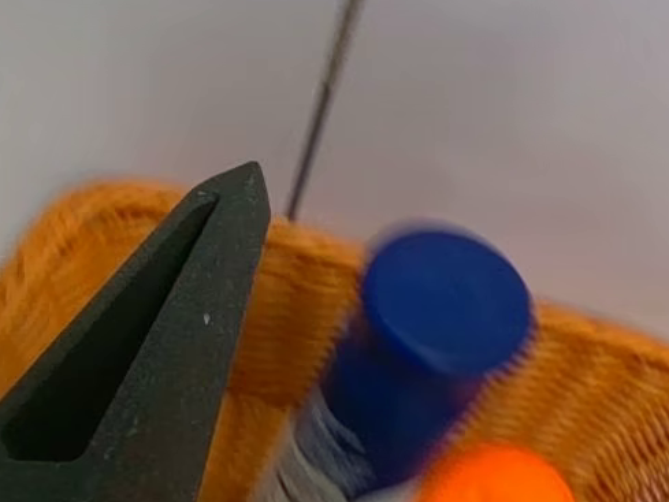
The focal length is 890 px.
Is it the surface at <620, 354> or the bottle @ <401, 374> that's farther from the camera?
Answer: The more distant is the surface at <620, 354>.
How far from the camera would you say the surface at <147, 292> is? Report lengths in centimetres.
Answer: Maybe 9.8 centimetres.
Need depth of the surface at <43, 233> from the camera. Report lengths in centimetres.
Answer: 35.0 centimetres from the camera.
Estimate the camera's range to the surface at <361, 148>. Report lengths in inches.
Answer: It's 13.5 inches away.
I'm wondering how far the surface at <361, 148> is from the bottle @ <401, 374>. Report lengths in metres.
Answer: ~0.133 metres
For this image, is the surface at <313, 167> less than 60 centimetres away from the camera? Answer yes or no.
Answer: Yes.
